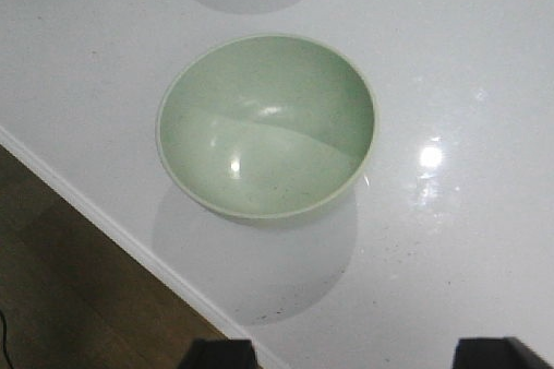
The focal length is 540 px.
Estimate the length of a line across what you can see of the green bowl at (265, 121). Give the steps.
Physical span ≈ 13.0 cm
Opposite edges: (157, 126), (373, 126)
Span in the image = 373 - 157 = 216 px
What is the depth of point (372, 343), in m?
0.333
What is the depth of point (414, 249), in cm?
35.8
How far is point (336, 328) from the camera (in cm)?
33.7
